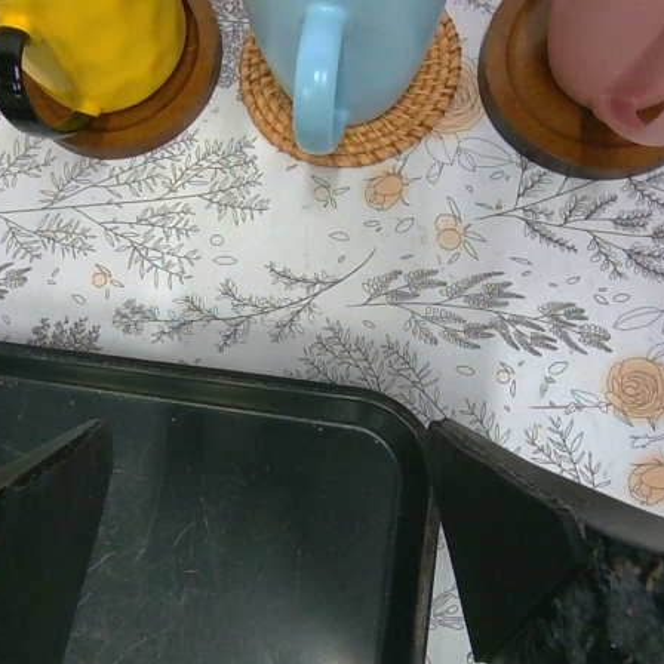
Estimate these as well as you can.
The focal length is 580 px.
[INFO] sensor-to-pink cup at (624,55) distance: 8.3 inches
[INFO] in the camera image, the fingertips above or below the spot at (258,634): above
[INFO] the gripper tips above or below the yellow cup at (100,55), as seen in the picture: below
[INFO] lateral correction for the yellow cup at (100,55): left by 2.9 inches
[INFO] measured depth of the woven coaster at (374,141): 10.8 inches
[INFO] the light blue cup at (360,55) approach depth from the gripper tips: 5.2 inches
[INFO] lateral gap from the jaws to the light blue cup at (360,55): right by 1.2 inches
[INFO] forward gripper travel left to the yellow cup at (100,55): 6.9 inches
